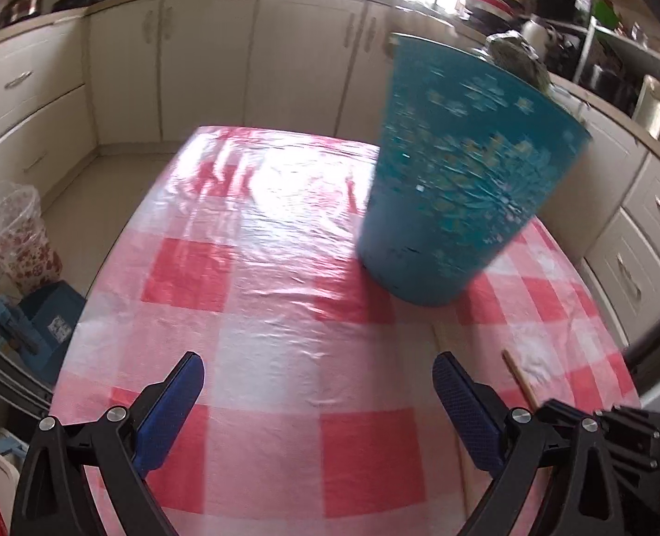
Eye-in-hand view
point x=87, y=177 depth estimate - 34.1 in.
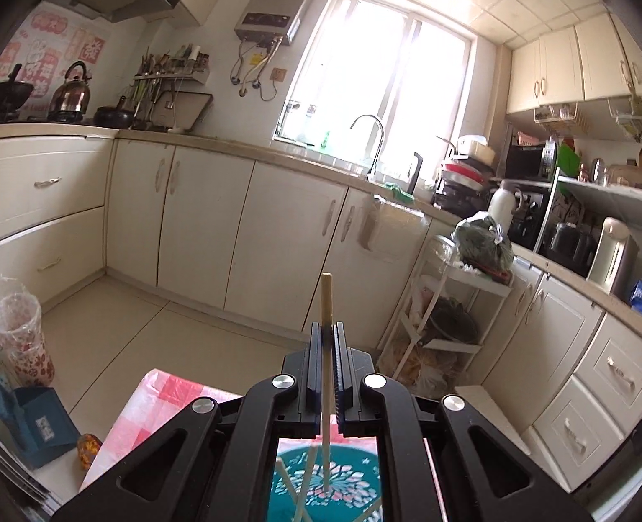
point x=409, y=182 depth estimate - 56.5 in.
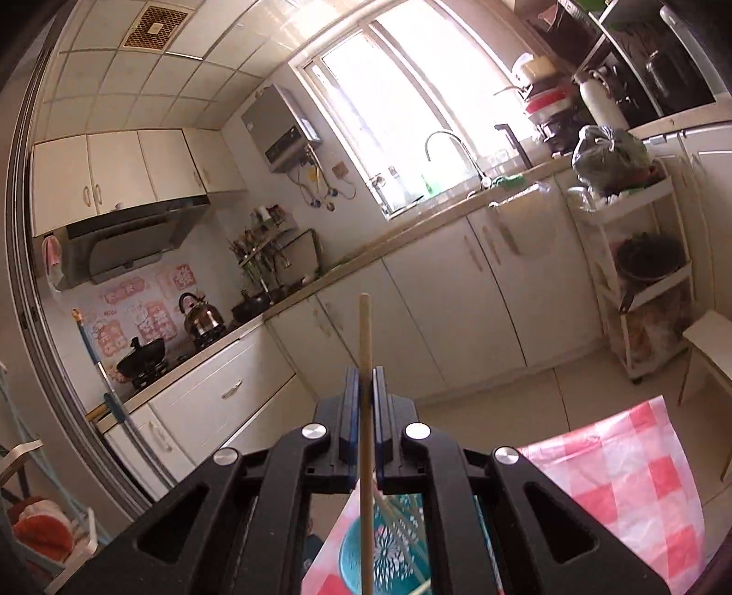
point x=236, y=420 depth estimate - 43.6 in.
